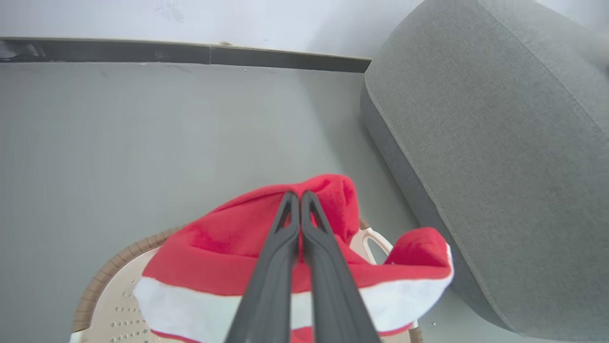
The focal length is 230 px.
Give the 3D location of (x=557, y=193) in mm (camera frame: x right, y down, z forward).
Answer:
(310, 12, 269)

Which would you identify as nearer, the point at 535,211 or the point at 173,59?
the point at 535,211

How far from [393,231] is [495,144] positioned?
0.927 feet

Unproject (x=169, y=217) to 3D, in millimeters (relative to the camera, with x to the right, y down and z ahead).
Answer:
(-237, 60, 396)

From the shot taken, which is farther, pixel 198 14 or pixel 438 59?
pixel 198 14

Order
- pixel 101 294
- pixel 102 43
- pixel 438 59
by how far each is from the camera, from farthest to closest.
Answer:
pixel 102 43 > pixel 438 59 > pixel 101 294

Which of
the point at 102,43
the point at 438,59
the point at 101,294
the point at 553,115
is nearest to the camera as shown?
the point at 101,294

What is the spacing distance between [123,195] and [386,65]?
55.4 centimetres

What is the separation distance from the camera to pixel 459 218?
1.240ft

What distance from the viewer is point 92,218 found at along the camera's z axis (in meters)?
0.36

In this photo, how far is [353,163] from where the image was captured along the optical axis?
0.59 meters

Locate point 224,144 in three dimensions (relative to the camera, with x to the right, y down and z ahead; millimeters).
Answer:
(-175, -84, 496)

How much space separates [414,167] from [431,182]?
46mm

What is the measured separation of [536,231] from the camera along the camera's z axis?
29.0cm

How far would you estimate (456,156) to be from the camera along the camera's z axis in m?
0.37

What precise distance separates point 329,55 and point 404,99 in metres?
0.34

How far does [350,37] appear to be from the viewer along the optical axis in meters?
0.64

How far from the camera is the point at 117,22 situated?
17.20 inches

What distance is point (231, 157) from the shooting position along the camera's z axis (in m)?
0.49

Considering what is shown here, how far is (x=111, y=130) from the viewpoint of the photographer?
42.9 cm

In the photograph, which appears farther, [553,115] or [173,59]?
[173,59]

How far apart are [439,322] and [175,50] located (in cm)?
84.1

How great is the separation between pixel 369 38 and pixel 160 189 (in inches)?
26.65
